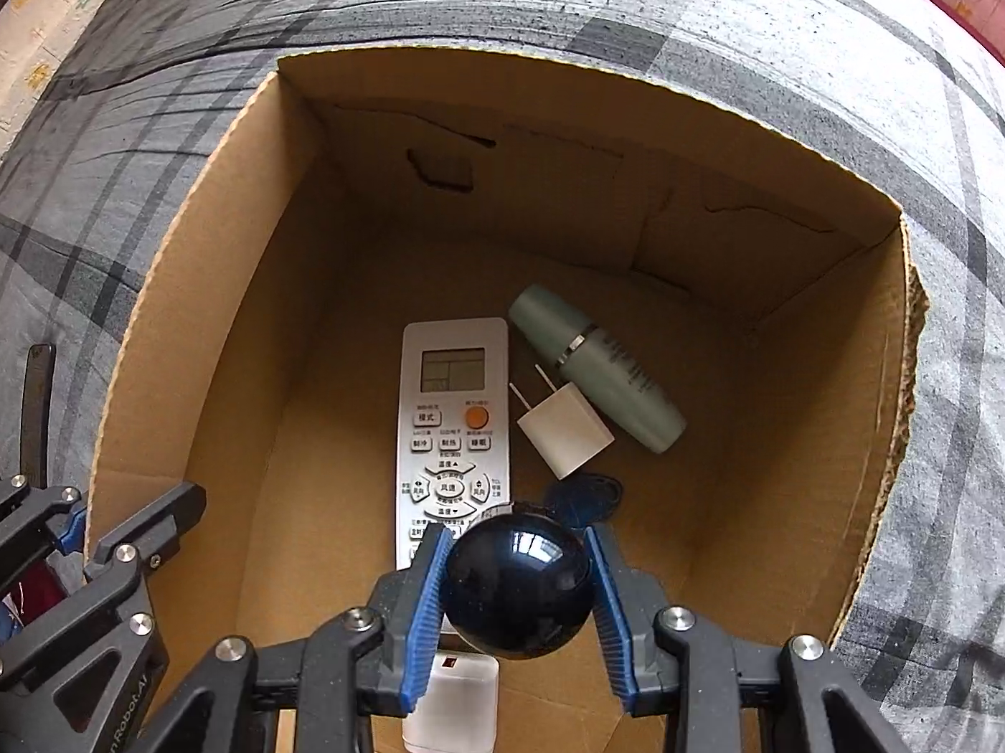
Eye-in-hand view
If a portrait-mode effect kept the foreground crisp and blurred the background, which of the glossy dark ball or the blue disc would end up sharper?
=> The glossy dark ball.
In top-left-origin pixel coordinates, would checking whether the y of the pale green bottle at (599, 369) exceeds the y of the glossy dark ball return true?
=> No.
Suppose a depth sensor's output is colored so far things are bright and near things are dark. Which of the pale green bottle at (599, 369) or the glossy dark ball shows up darker?
=> The glossy dark ball.
